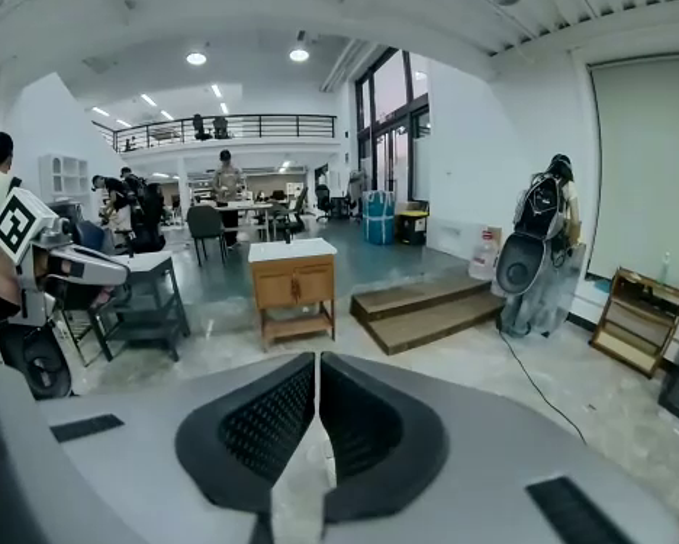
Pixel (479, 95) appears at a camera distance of 204 cm.
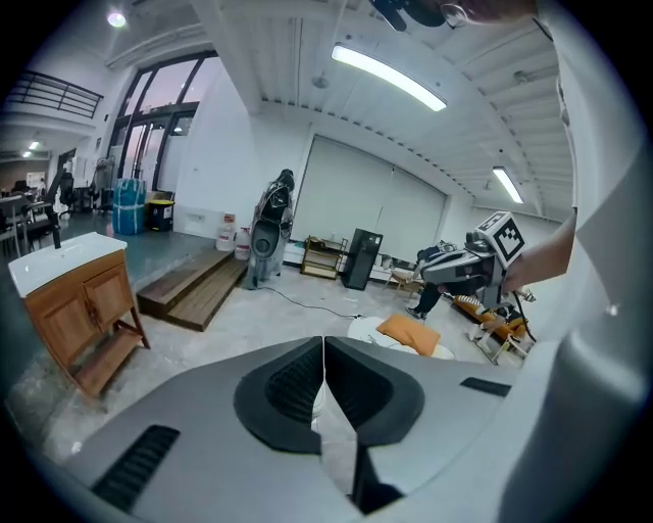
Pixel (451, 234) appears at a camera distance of 332 cm.
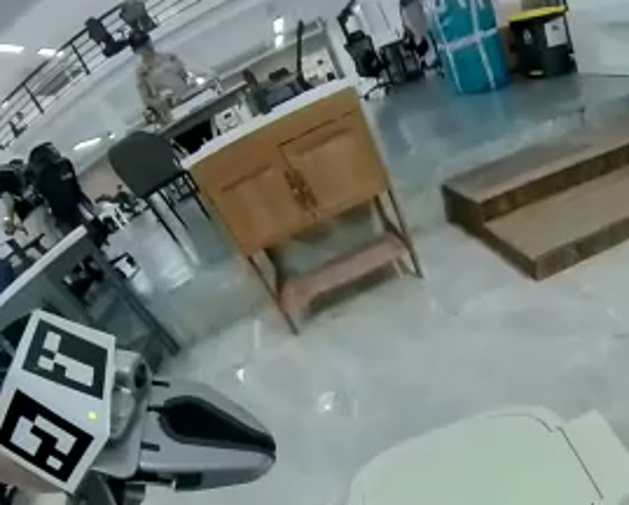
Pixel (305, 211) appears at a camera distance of 122 cm.
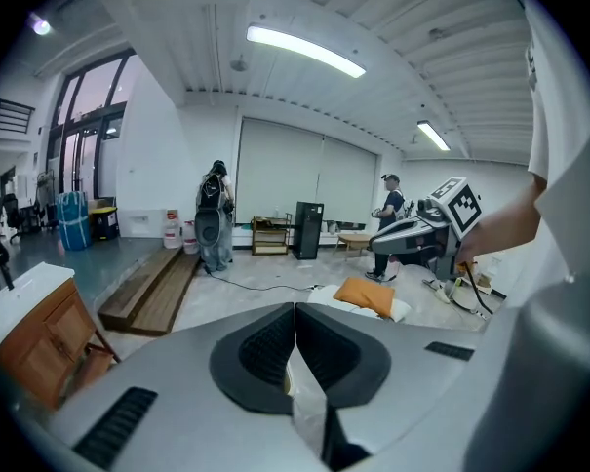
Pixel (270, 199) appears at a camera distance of 286 cm.
